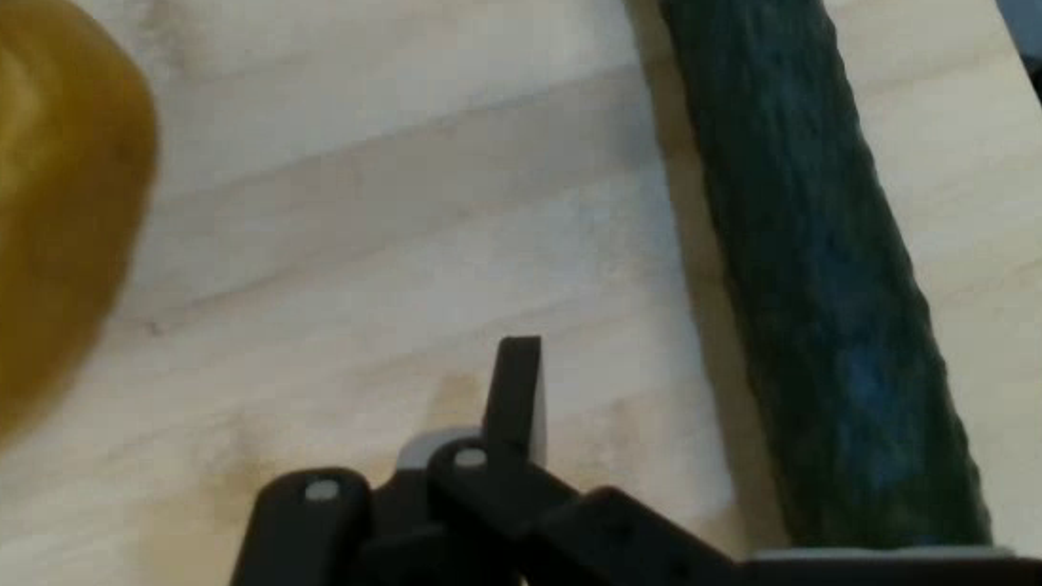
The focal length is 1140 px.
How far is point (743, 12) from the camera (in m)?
0.238
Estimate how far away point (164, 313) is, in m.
0.246
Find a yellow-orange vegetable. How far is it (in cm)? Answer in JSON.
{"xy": [61, 103], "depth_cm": 20.9}
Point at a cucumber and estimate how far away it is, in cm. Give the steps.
Pixel: (847, 370)
Edge pixels: (699, 151), (854, 106)
Size in the image = √((854 - 699)² + (151 - 106)²) = 161 px
Physical size ≈ 3.3 cm
Distance = focal length × physical size / size in the image = 1140 × 3.3 / 161 = 23.4 cm
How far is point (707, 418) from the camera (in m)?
0.253
